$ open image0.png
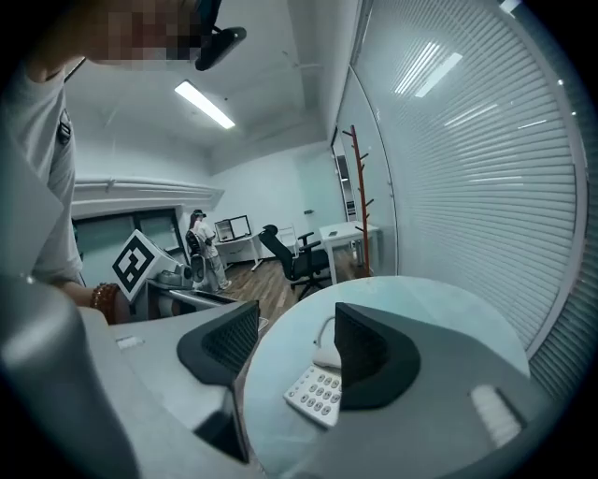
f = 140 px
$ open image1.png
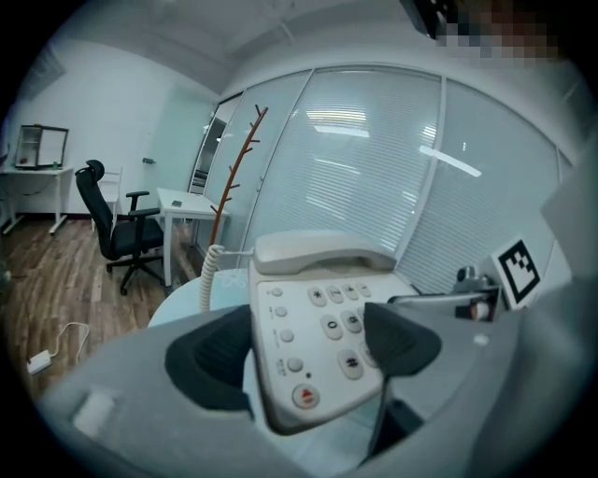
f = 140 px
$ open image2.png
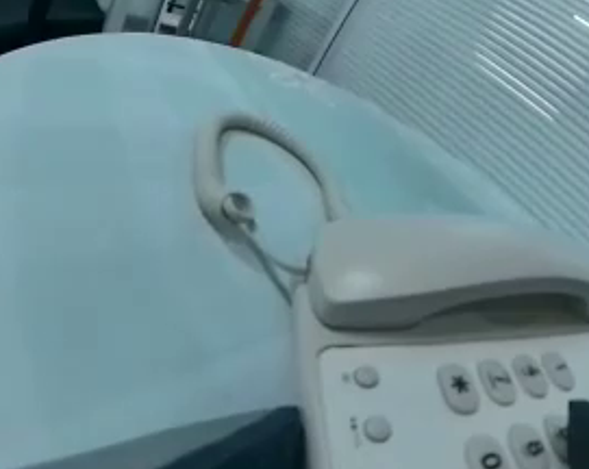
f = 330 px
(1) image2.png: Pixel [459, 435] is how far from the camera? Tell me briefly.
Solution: 0.2 feet from the camera.
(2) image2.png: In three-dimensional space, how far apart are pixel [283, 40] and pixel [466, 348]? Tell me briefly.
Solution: About 4.3 feet.
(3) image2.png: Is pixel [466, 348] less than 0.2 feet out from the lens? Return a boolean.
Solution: False
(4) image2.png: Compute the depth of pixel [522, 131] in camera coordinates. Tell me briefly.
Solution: Approximately 1.9 feet.
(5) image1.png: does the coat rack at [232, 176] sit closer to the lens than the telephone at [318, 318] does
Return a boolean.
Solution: False
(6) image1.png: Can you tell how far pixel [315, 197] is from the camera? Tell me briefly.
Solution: Its depth is about 2.8 feet.
